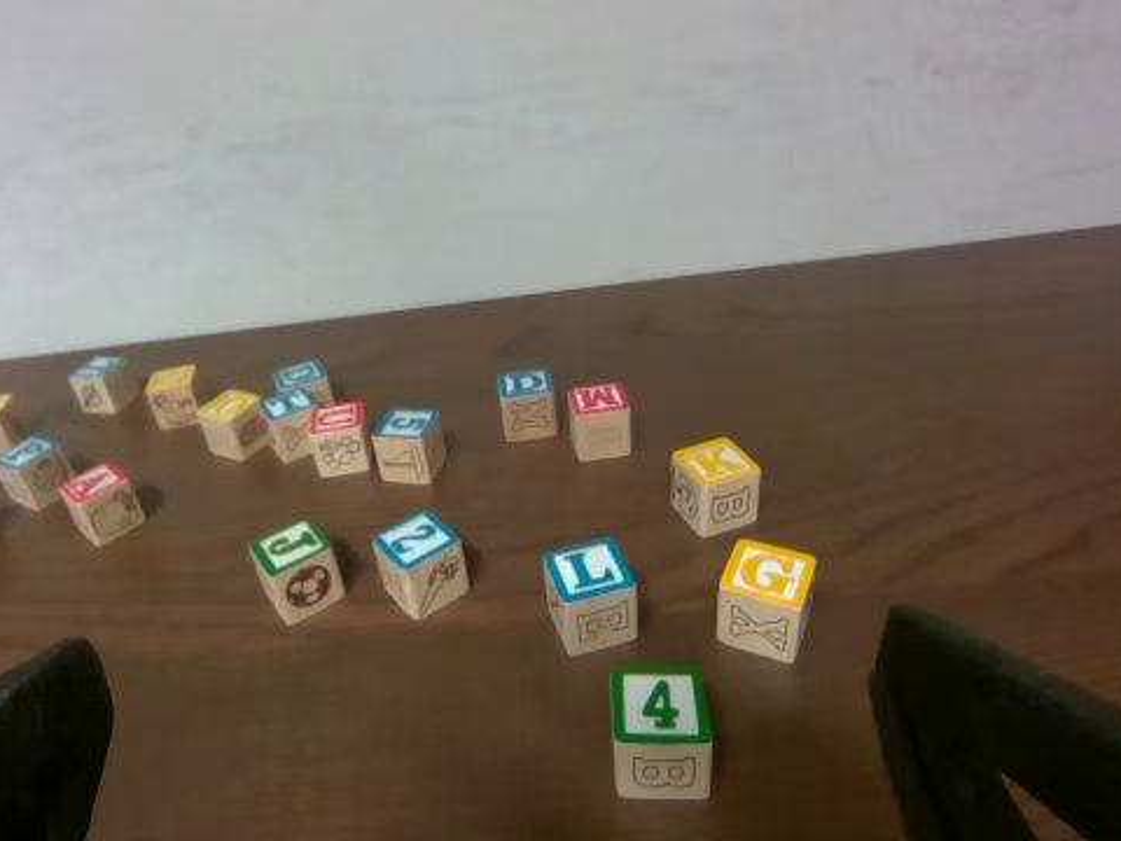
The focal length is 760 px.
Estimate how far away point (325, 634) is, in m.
0.332
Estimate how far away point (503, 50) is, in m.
0.532
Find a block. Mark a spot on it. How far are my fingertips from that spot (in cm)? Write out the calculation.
Where the fingertips would meet: at (469, 695), depth ≈ 9.5 cm
Block: at (771, 571), depth ≈ 28.8 cm
Ahead = object depth - fingertip depth = 28.8 - 9.5 = 19.3 cm
Right of the fingertips ≈ 11.5 cm
Down from the fingertips ≈ 2.4 cm
Straight-line distance = √(ahead² + right² + down²) = √(19.3² + 11.5² + 2.4²) = 22.6 cm
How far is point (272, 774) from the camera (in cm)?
27.7
